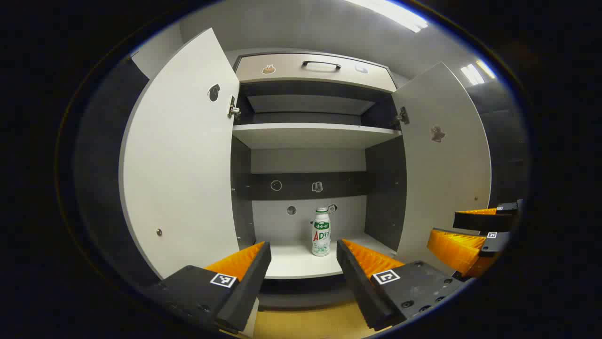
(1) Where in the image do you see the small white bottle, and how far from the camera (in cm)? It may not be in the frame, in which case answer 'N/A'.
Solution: (321,231), 44.4 centimeters
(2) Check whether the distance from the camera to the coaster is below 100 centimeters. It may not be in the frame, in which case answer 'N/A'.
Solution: N/A
